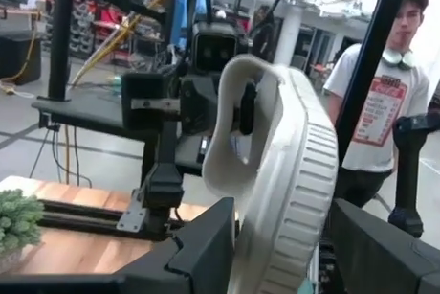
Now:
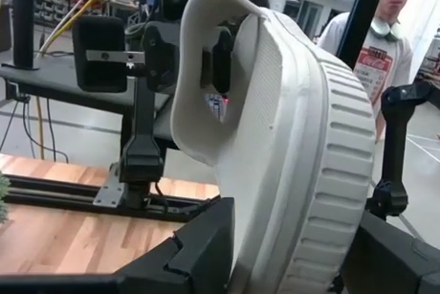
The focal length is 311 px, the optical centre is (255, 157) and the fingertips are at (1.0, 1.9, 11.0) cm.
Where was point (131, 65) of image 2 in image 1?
[167, 111]
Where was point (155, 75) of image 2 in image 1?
[189, 121]
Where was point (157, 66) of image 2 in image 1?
[191, 113]
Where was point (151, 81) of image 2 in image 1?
[185, 126]
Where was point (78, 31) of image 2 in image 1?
[126, 84]
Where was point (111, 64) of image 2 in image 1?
[151, 111]
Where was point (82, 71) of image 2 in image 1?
[127, 117]
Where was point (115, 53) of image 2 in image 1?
[155, 101]
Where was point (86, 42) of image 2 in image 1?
[132, 93]
